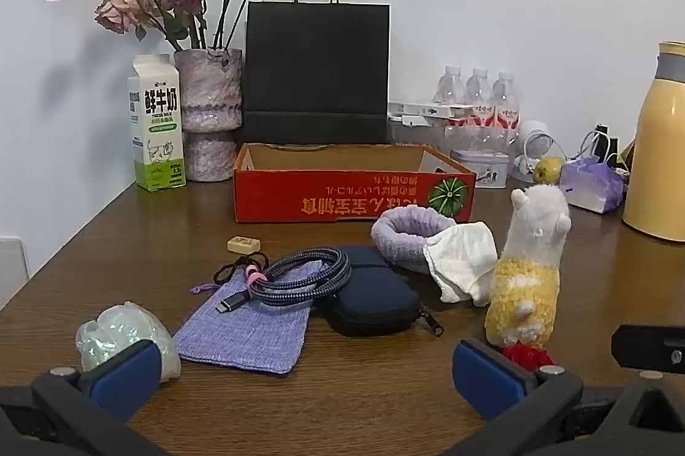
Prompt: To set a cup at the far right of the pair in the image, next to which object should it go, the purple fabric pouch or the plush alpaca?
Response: the plush alpaca

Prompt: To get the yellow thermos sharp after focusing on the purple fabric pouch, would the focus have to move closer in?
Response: no

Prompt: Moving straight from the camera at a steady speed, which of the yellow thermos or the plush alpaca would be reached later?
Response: the yellow thermos

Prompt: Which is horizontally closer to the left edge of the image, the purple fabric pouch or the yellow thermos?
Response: the purple fabric pouch

